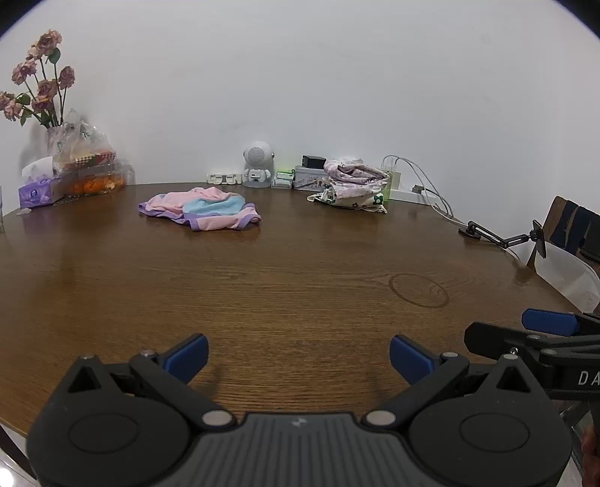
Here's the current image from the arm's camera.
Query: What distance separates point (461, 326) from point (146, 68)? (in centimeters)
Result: About 101.8 centimeters apart.
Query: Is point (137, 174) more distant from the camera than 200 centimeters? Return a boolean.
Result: false
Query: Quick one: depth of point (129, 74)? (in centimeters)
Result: Approximately 60.2 centimeters.
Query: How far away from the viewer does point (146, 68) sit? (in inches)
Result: Approximately 23.8 inches.
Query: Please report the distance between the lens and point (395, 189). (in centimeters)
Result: 80.7 centimeters, roughly.
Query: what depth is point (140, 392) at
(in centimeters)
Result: Roughly 8.1 centimeters.
